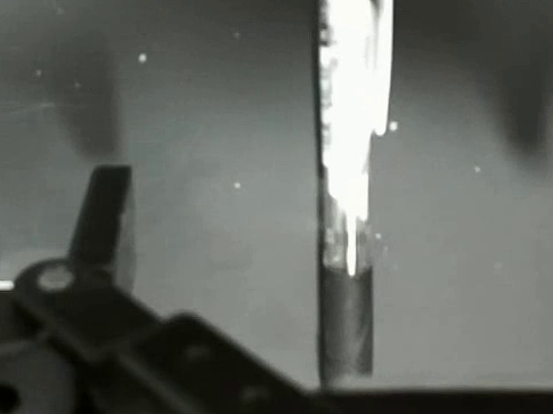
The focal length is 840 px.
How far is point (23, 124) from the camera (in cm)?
17.9
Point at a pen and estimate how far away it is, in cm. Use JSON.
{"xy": [349, 87], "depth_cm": 17.8}
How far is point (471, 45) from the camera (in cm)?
17.8
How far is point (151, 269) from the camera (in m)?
0.191
